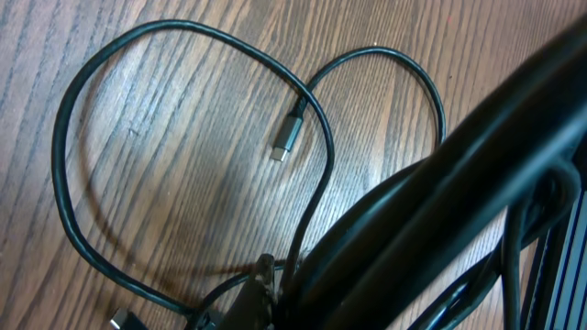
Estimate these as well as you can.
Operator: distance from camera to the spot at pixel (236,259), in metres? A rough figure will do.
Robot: Around 0.18 metres.
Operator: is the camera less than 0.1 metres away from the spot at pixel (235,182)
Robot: no
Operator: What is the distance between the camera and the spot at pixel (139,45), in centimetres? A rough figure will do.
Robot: The depth is 15 centimetres.
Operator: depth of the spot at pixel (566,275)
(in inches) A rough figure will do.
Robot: Somewhere near 10 inches.
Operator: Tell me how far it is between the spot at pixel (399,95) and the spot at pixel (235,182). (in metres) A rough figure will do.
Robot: Estimated: 0.13 metres.
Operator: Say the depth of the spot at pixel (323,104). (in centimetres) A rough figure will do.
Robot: It's 19 centimetres away.
